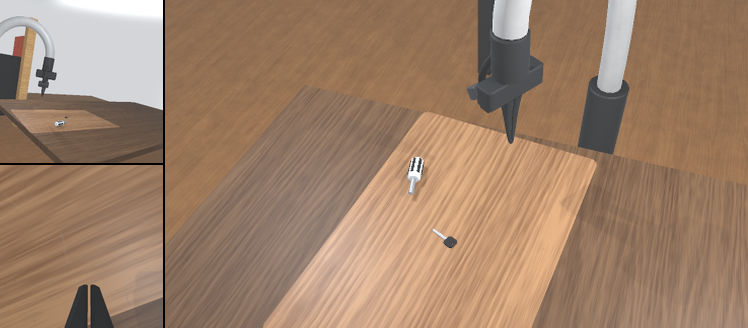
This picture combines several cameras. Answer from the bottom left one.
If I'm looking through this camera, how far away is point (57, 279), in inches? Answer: 9.7
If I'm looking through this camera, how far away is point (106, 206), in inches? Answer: 8.2
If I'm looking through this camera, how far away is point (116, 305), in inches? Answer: 10.5
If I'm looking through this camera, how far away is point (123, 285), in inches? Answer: 9.9
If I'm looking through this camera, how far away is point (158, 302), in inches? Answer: 10.4
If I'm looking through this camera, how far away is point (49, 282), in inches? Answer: 9.8
